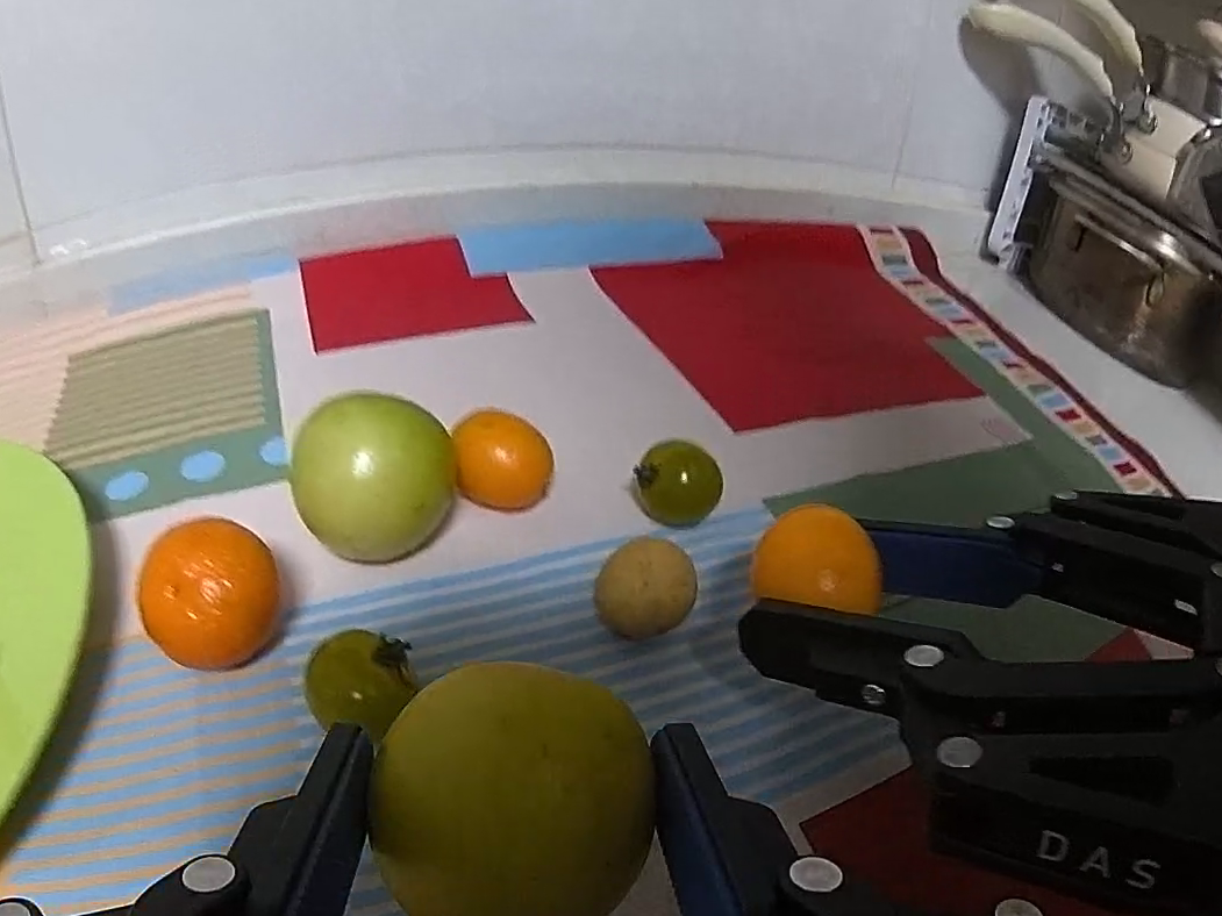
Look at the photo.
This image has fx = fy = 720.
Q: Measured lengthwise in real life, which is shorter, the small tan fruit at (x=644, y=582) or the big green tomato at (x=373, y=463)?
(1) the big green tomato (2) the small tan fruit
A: 2
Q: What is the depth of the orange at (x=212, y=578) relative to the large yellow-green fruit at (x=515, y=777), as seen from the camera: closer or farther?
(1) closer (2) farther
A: 2
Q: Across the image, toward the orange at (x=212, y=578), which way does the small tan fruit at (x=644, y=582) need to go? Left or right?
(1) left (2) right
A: 1
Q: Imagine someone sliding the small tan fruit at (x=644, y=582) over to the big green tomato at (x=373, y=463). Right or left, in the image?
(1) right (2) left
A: 2
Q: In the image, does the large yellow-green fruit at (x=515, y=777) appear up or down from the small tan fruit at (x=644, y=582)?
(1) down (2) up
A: 1
